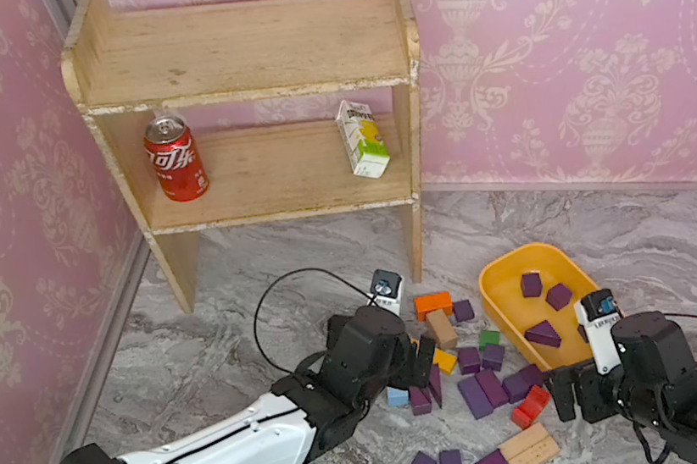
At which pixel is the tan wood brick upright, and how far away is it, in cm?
(444, 332), 100.0 cm
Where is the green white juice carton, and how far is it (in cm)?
(362, 137), 92.5 cm
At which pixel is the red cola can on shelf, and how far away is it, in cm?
(170, 150), 83.9 cm
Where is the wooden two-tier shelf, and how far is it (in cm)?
(259, 173), 95.9 cm
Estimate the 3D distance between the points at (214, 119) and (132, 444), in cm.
56.9
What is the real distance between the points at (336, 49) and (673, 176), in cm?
76.8
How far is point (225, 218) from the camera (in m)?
0.899
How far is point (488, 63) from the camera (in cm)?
104.8
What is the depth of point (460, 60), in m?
1.047
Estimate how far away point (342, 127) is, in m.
0.975
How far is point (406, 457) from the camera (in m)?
0.895
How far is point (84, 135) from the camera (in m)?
0.753
